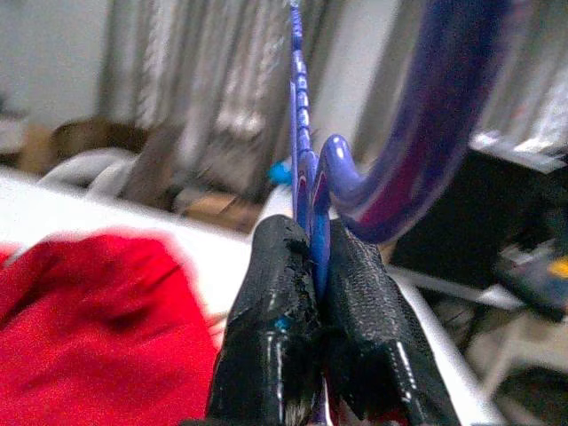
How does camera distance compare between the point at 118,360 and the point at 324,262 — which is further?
the point at 118,360

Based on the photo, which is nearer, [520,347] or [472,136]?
[472,136]

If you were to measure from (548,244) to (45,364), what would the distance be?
1.041 meters

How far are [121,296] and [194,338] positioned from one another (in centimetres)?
7.7

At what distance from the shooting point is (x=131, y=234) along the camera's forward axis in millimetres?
393

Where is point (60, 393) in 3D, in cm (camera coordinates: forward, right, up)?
(22.7, -14.0, -11.5)

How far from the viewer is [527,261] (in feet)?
2.912

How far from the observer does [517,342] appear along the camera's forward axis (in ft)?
2.861

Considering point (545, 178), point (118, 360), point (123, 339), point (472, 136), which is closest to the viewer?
point (472, 136)

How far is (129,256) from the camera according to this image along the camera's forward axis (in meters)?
0.346

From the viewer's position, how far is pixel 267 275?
6.6 cm

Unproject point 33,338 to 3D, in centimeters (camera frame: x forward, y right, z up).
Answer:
(26.2, -18.2, -9.3)

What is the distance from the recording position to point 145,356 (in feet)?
0.803

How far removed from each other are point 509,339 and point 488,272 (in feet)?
0.571

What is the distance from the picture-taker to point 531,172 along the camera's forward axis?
0.824 m

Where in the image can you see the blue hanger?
(307, 169)

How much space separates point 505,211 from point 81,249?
33.94 inches

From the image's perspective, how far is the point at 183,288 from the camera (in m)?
0.377
